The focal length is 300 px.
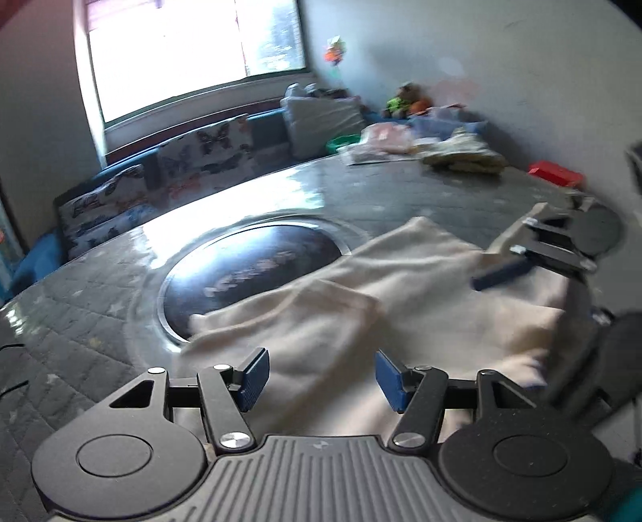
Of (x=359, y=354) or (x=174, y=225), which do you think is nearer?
(x=359, y=354)

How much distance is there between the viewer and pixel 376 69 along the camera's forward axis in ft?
6.15

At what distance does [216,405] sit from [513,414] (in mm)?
82

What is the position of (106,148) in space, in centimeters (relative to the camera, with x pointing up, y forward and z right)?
(104.4, 170.2, -169.3)

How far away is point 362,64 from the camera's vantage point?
1.94m

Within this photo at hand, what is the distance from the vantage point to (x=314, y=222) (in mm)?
414

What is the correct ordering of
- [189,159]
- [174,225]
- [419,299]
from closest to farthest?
[419,299] → [174,225] → [189,159]

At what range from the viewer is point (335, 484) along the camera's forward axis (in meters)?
0.04

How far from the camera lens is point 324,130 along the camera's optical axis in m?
1.84

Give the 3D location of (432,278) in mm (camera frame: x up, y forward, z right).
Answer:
(3, 271, 103)

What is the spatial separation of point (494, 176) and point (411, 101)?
1667mm

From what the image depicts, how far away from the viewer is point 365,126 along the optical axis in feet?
6.39

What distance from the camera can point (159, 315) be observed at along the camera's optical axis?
293 mm

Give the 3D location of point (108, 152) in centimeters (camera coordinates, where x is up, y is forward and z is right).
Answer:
(97.9, 166.2, -162.8)

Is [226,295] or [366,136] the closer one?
[226,295]

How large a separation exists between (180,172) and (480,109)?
1.84m

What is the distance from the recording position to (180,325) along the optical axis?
27.8 centimetres

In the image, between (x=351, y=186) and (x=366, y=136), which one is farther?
(x=366, y=136)

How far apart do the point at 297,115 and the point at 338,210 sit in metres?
1.70

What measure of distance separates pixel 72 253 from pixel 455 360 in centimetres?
174.0

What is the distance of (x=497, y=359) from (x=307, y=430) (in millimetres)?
143

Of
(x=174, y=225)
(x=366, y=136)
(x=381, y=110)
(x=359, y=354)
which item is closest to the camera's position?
(x=359, y=354)

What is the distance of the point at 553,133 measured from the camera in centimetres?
108.1
